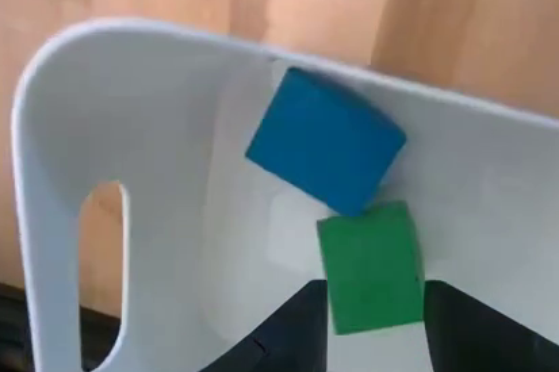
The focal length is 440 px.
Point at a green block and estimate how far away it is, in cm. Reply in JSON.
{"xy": [370, 265], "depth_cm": 13.7}
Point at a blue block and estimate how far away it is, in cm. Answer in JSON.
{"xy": [326, 140], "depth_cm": 12.5}
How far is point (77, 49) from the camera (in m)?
0.07
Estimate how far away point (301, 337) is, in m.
0.07
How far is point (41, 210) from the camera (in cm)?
8.6
